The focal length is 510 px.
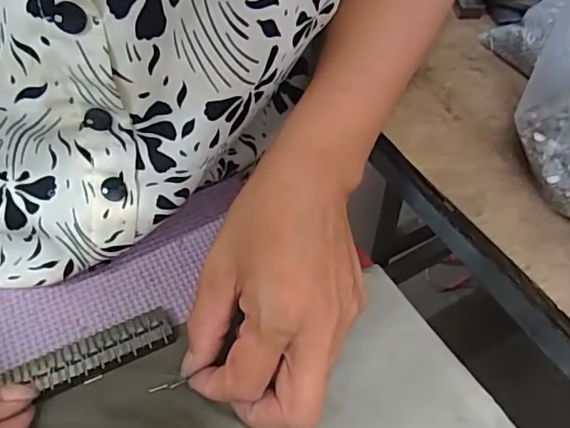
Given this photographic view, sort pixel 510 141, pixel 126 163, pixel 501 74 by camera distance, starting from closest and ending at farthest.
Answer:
pixel 126 163 < pixel 510 141 < pixel 501 74

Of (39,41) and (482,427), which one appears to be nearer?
(39,41)

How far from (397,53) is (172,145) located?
0.14m

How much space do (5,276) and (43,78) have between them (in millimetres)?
122

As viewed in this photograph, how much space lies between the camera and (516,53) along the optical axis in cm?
35.9

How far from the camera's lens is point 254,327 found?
0.681 feet

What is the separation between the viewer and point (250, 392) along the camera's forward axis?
21.7 cm

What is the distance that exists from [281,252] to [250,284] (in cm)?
1.8

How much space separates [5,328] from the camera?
265 millimetres

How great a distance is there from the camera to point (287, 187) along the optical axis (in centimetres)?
23.6

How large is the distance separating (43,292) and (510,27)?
35.1 cm

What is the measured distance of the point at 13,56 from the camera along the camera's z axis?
205mm

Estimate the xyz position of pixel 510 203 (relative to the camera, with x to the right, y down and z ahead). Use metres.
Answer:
(0.129, -0.006, 0.298)

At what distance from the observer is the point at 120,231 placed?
0.26 m

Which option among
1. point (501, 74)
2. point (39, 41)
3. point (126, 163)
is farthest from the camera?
point (501, 74)

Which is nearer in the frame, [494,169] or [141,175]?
[141,175]

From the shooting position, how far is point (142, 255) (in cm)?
29.4

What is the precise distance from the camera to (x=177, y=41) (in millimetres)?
210

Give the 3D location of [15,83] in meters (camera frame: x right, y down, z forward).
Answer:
(-0.113, -0.055, 0.212)

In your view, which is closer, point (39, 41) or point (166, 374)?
point (39, 41)

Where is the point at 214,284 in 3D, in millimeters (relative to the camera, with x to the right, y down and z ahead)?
(-33, 32, 236)

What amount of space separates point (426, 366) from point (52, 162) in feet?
0.71

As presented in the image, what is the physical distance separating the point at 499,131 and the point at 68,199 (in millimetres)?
262
